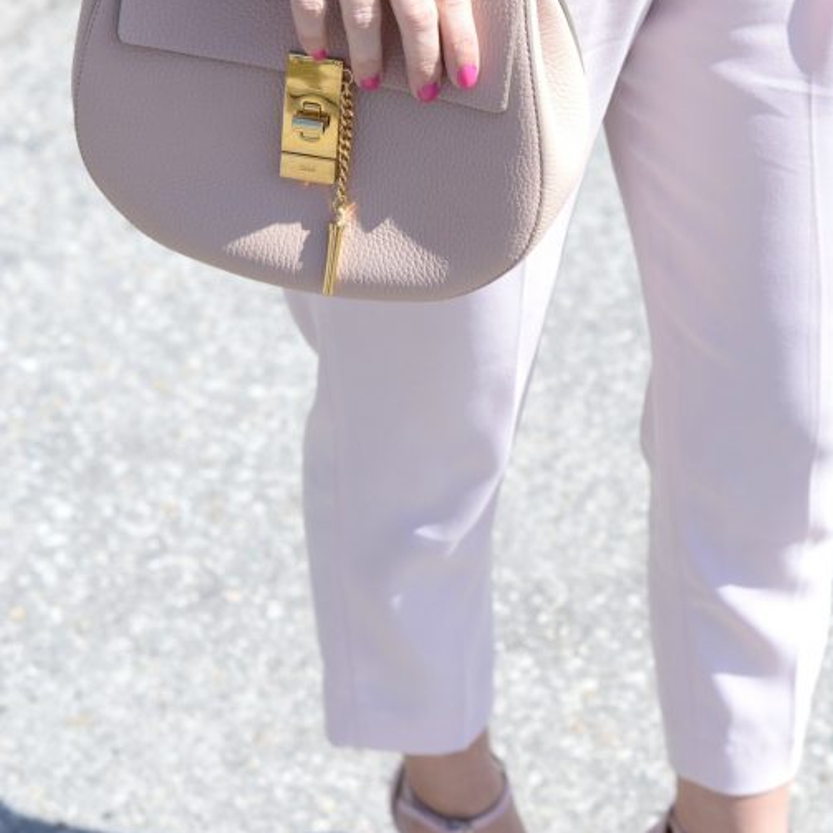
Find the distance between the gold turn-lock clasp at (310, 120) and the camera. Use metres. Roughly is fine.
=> 1.5
